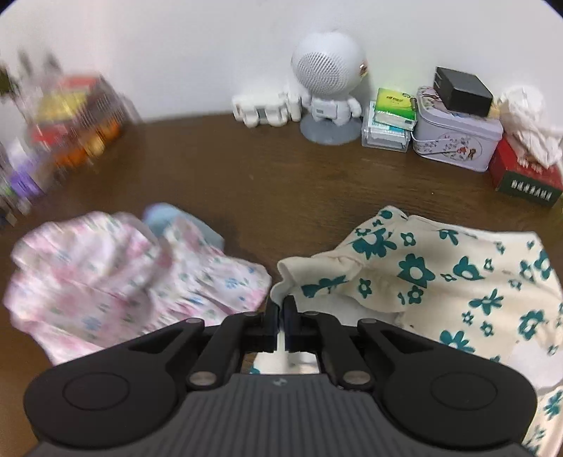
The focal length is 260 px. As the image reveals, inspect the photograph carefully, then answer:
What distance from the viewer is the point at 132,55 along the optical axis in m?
0.319

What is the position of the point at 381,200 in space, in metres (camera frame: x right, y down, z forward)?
(0.096, -0.037, 0.241)

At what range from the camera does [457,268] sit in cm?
17.5

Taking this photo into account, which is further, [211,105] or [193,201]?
[211,105]

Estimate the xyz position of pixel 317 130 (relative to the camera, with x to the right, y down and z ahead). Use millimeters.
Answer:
(42, -134, 302)

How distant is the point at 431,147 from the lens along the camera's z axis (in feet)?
0.794

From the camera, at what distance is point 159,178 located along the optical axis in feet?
1.059

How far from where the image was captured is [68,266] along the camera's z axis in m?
0.127

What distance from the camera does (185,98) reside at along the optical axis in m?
0.384

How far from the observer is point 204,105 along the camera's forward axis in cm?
38.7

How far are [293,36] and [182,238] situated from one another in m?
0.274

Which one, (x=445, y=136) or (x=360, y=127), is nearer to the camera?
(x=445, y=136)

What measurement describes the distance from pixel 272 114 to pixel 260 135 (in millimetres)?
33

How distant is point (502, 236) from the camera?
0.182m

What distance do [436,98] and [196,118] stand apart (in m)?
0.362

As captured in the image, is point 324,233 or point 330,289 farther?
point 324,233

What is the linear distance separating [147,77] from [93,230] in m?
0.374
